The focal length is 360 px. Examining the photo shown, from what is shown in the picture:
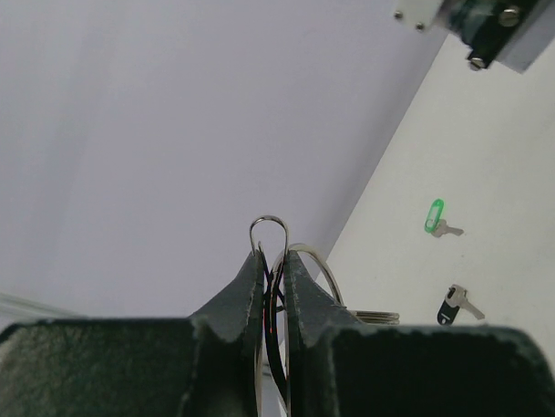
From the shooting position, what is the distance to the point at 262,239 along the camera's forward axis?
0.74m

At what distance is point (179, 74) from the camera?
61.2 cm

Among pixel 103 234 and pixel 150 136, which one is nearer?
pixel 150 136

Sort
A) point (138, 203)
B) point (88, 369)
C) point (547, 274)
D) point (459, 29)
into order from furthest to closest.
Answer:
point (138, 203) > point (547, 274) > point (459, 29) > point (88, 369)

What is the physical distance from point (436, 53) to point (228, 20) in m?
0.37

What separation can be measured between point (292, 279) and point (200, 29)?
0.59 m

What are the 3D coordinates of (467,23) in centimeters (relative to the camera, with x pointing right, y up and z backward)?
(6.7, 6.5, -12.4)

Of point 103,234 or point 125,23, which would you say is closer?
point 125,23

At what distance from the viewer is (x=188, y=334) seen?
0.04 meters

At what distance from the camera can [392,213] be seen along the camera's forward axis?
58.7 cm

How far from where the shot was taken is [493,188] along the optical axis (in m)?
0.41

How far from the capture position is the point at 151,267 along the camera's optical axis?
0.73 m

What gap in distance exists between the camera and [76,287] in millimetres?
720

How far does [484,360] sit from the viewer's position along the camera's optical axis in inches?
1.26

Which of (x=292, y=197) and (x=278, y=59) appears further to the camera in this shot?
(x=292, y=197)

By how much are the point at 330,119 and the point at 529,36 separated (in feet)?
1.86

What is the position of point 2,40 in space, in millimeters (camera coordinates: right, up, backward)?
(-435, 265, -564)

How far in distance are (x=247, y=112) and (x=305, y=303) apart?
593mm

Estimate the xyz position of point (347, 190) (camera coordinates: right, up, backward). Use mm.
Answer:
(142, 37, -727)

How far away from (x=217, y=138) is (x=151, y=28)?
0.20 m

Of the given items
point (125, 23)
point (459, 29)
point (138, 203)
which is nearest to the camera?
point (459, 29)

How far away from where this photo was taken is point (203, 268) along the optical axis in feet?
2.44

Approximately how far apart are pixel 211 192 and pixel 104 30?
32.0 cm
